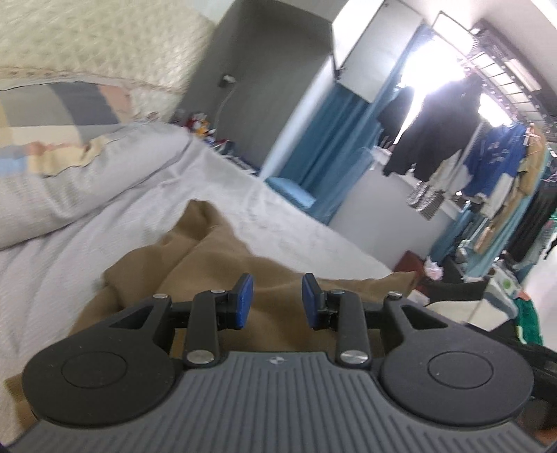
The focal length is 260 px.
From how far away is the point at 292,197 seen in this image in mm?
1751

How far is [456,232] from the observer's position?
2.145 metres

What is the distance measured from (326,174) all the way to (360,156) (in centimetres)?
71.0

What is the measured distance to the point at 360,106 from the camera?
208.3 cm

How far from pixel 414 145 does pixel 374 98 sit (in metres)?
0.950

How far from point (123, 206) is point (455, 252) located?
259.6cm

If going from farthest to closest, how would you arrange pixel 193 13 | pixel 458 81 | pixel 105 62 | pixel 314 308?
pixel 458 81 → pixel 193 13 → pixel 105 62 → pixel 314 308

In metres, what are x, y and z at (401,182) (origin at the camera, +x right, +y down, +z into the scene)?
(1.137, -0.346, 2.243)

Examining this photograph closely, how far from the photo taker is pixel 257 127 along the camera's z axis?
1477mm

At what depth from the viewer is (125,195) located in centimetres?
46.8

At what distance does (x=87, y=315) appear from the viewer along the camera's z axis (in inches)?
7.87

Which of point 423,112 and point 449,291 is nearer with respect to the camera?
point 449,291

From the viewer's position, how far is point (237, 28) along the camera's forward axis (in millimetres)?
1107

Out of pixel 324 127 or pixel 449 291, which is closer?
pixel 449 291

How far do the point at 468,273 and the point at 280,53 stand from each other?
1.916m

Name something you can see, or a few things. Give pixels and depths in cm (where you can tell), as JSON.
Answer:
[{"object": "patchwork quilt", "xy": [52, 115]}, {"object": "pale bed sheet", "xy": [278, 212], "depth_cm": 83.0}, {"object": "grey pillow", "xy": [87, 174], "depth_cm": 33.7}, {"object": "large brown garment", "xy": [195, 258], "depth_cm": 29.4}]

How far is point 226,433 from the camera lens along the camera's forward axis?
3.7cm

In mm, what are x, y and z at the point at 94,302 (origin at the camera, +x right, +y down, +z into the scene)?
(-199, 89, 217)
